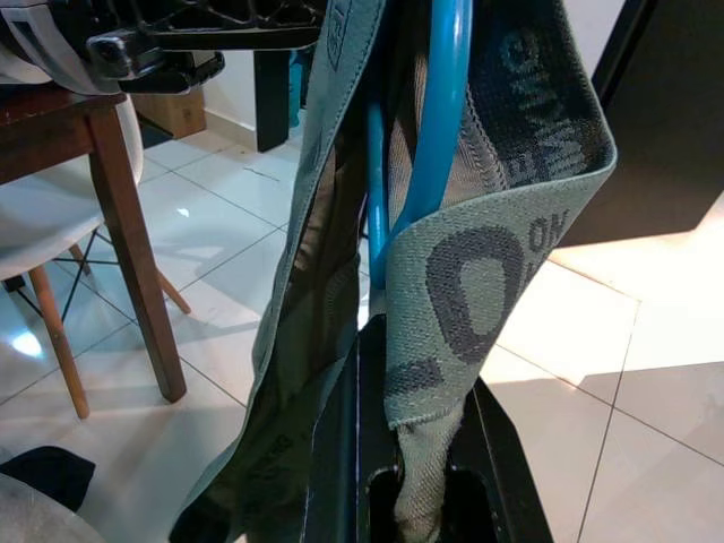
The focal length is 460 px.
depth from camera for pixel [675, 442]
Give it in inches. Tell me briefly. The estimated depth of pixel [675, 442] from the camera is 39.0 in.
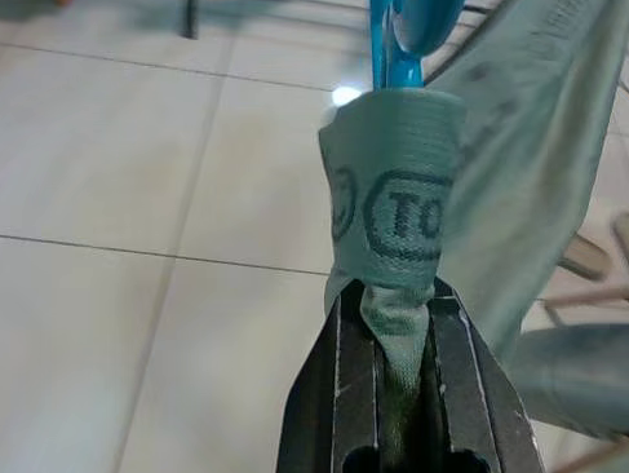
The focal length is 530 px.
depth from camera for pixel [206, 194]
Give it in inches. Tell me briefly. The estimated depth of pixel [206, 194] from the camera is 45.8 in.
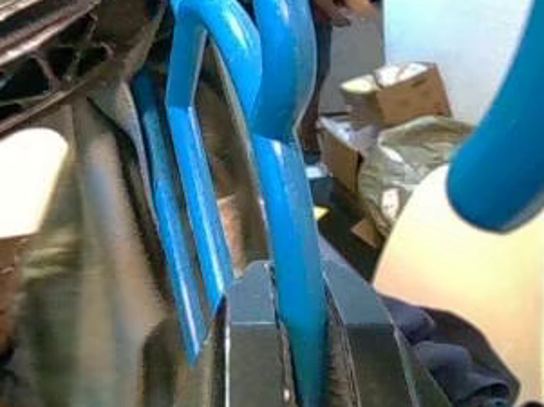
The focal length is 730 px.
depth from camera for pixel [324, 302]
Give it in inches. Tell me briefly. The estimated depth of pixel [324, 302] from the camera is 3.4 in.
